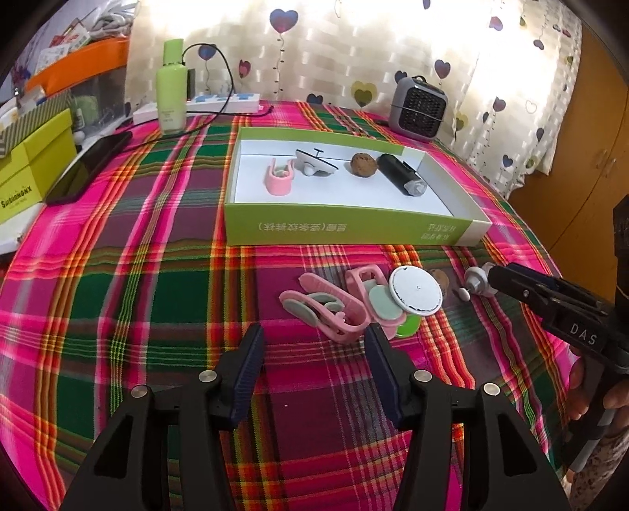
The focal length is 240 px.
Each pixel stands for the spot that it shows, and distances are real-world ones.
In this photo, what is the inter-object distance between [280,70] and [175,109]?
0.994 ft

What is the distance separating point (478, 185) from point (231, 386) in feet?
1.551

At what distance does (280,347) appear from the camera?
12.4 cm

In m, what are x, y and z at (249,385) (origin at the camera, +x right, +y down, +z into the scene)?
(-0.025, 0.045, 0.083)

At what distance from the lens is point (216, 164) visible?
22.6cm

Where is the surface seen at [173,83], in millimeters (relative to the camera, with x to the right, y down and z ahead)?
(-195, -255, 218)

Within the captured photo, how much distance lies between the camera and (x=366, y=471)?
8.6 cm

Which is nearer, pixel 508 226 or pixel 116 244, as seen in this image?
pixel 116 244

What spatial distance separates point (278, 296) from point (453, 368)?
0.122m

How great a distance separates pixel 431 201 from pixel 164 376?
296mm

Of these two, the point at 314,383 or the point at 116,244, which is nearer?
the point at 314,383

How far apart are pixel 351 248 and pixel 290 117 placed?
1.053 feet

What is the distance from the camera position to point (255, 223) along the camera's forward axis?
0.483ft

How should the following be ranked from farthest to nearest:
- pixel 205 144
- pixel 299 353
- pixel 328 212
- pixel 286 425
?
pixel 205 144 > pixel 328 212 > pixel 299 353 > pixel 286 425

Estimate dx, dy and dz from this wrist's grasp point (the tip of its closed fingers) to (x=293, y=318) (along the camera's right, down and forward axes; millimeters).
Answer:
(-12, -6, 5)

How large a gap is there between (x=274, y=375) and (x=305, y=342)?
1.00 inches

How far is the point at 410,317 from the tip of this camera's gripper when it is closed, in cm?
5.9

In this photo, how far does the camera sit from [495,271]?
0.151 meters

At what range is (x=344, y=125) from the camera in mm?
390

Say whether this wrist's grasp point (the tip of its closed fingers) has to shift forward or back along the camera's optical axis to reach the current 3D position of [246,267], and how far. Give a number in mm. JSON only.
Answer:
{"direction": "forward", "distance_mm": 21}

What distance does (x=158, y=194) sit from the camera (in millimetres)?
185

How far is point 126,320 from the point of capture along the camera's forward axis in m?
0.111

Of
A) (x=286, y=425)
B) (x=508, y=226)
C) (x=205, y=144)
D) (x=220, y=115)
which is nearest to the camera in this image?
(x=286, y=425)

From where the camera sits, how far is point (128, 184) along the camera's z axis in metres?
0.189

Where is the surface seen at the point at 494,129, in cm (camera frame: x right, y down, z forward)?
(68.6, -52.7, 61.5)

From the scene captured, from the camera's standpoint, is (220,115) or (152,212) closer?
(152,212)

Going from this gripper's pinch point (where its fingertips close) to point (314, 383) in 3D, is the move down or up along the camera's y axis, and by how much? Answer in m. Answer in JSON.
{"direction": "down", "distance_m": 0.024}
